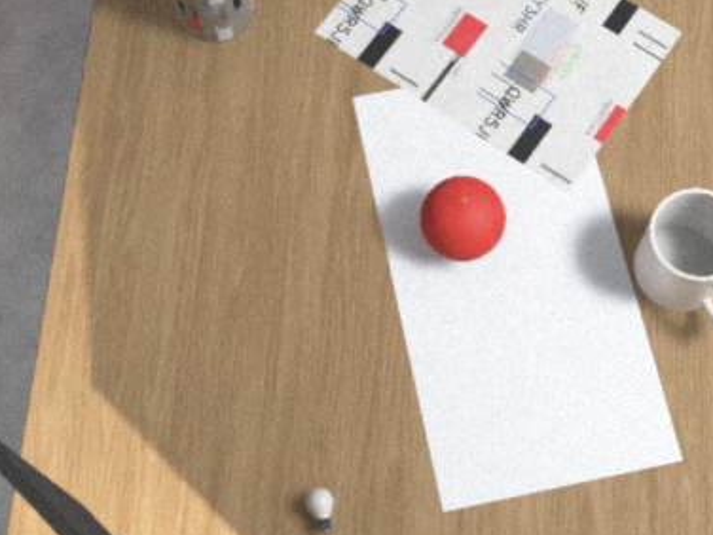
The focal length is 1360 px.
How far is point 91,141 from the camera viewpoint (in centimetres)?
130.4

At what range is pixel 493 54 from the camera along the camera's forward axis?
1.321 metres

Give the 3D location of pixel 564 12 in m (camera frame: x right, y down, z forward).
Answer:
(0.206, -0.254, 1.334)

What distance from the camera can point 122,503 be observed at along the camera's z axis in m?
1.190

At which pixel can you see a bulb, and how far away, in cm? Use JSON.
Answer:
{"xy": [321, 509], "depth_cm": 116.1}

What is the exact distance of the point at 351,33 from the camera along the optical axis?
133.3 cm

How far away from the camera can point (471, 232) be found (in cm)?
119.1

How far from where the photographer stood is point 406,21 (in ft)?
4.383

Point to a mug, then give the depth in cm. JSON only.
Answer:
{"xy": [696, 249], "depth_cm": 124.5}

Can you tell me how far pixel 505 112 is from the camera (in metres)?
1.300

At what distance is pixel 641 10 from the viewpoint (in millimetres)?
1333

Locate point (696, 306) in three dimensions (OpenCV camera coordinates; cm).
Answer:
(30.8, 3.5, 122.0)
